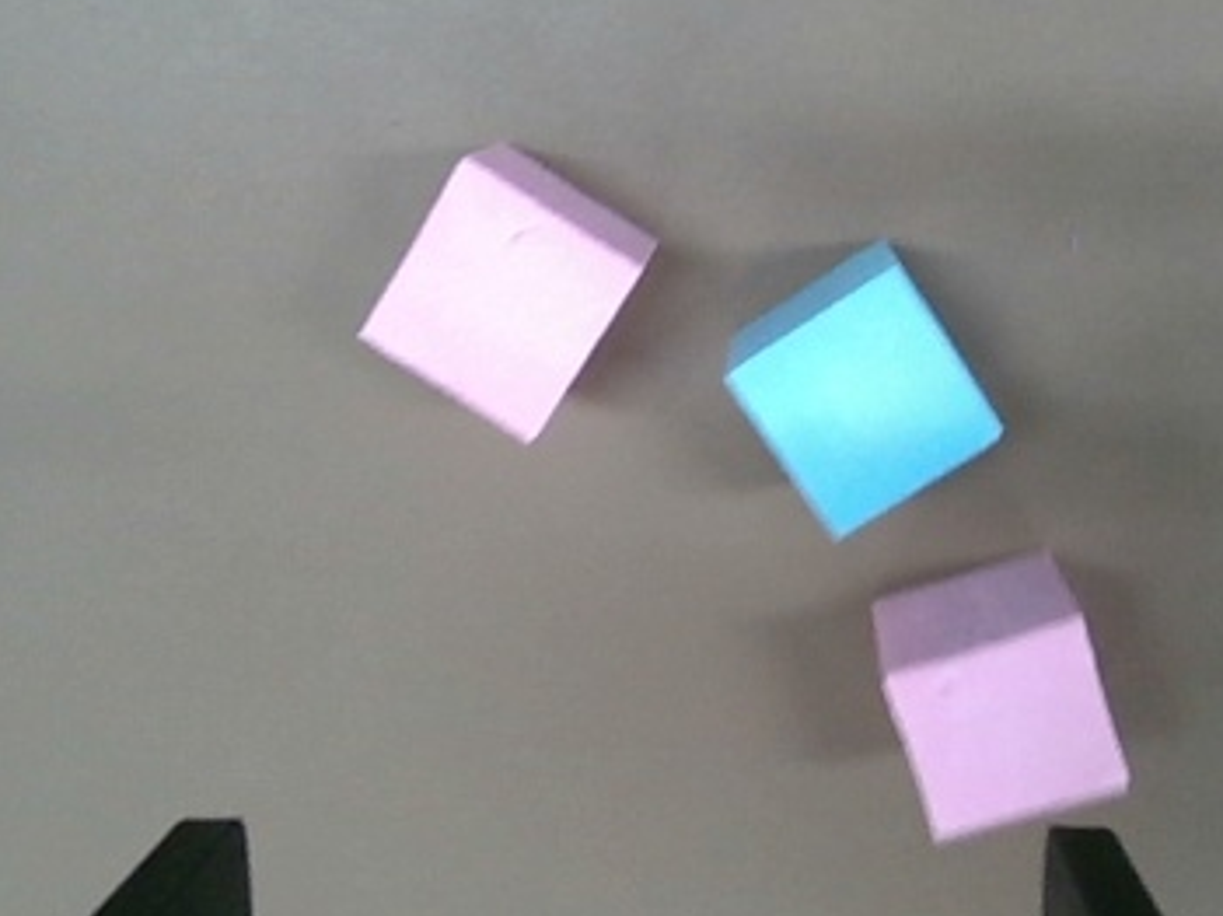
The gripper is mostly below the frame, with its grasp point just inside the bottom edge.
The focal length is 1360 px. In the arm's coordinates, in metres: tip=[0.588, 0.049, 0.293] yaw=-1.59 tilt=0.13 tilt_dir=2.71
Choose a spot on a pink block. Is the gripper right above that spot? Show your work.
Pink block: at (504, 291)
Where the gripper would land: (745, 397)
Offset right in the picture ≈ -0.067 m
Offset up in the picture ≈ 0.044 m
Picture right, in the arm's axes = (cos(yaw), sin(yaw)) = (cos(-1.59), sin(-1.59)) = (-0.019, -1.000)
Picture up, in the arm's axes = (-sin(yaw), cos(yaw)) = (1.000, -0.019)
Move = offset right · picture right + offset up · picture up = -0.067 · (-0.019, -1.000) + 0.044 · (1.000, -0.019) = (0.045, 0.066) m
New position = tip + move = (0.588, 0.049) + (0.045, 0.066) = (0.633, 0.115) m
Length of the move = √(0.045² + 0.066²) = 0.080 m
Lined up (within 0.02 m)? 0.080 ≥ 0.02, so no
